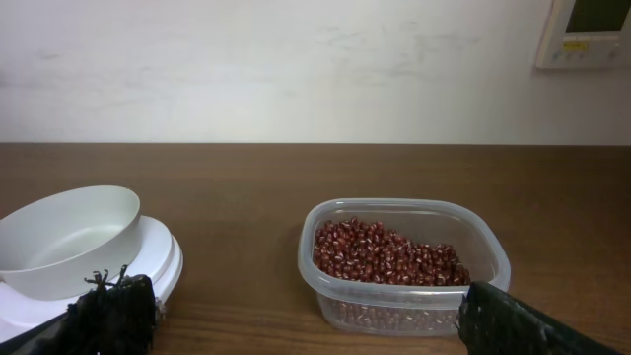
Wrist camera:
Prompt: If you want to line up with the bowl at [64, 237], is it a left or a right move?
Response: left

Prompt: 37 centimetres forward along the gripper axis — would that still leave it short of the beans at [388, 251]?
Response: no

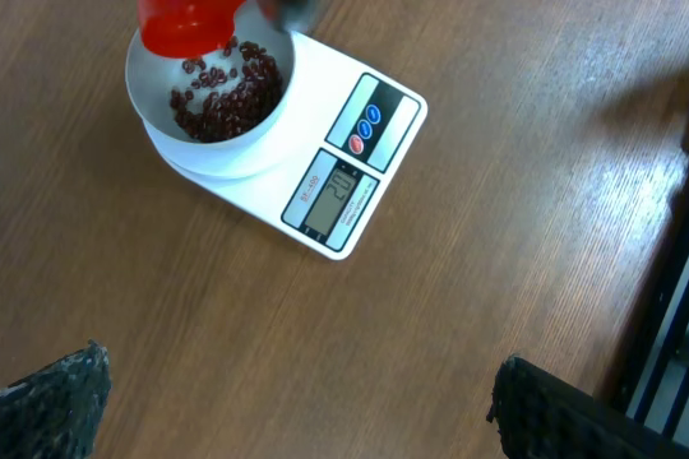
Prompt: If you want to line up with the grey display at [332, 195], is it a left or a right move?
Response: right

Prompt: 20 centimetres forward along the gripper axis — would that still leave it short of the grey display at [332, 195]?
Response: yes

